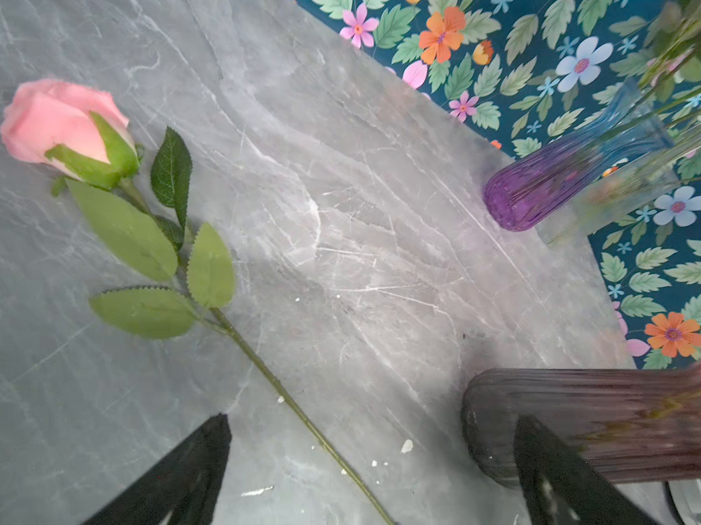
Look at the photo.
Q1. Suppose the picture is shown in a mirror. Does the pink rose seen at <63, 128> then appear on the left?
A1. no

Q2. Starting from the centre of the picture, which direction leads toward the pink rose seen at <63, 128>, left or right?
A2. left

